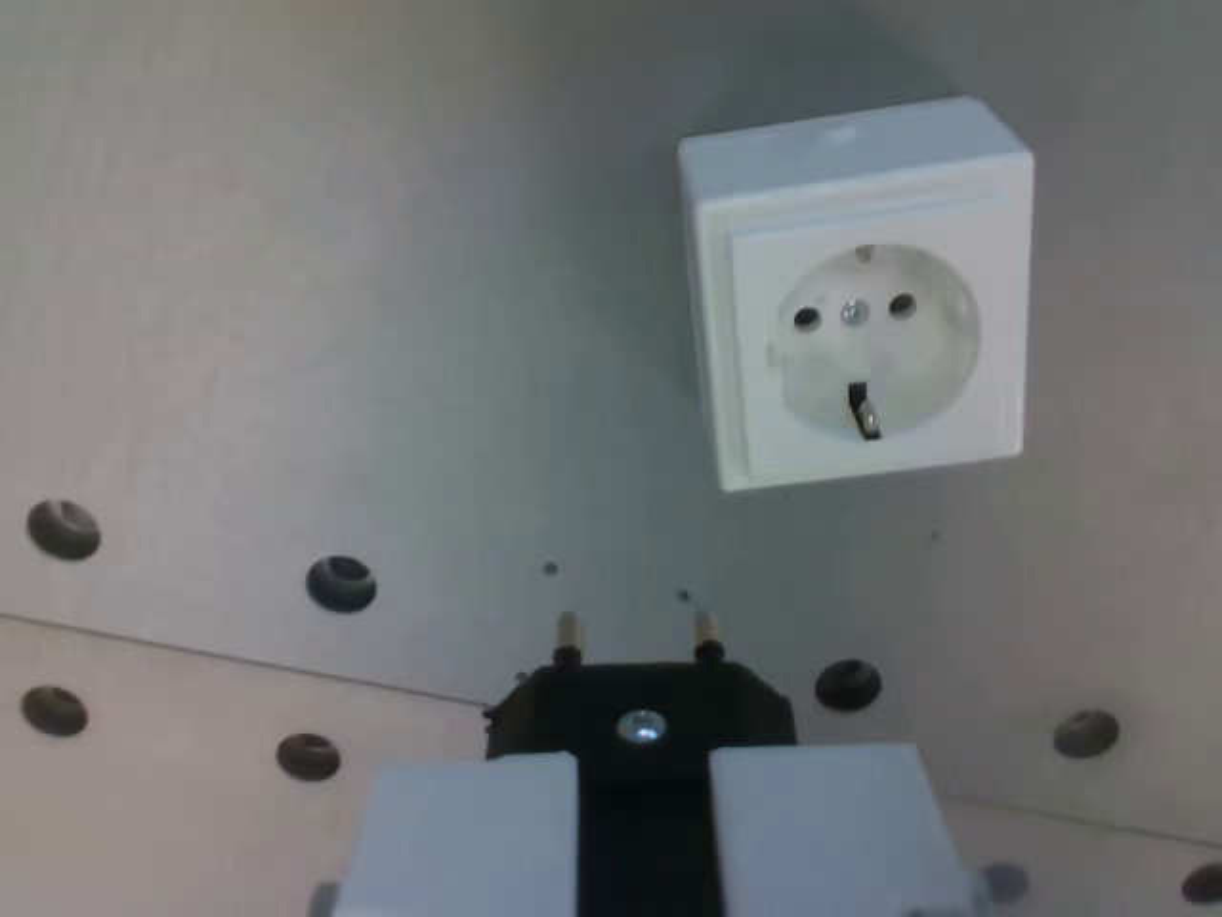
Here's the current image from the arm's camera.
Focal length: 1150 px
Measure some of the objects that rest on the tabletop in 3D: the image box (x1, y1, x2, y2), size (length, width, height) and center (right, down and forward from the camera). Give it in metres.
1. white power socket: [680, 99, 1033, 491], [0.062, 0.062, 0.052], [0.047, -0.036, 0.240] m

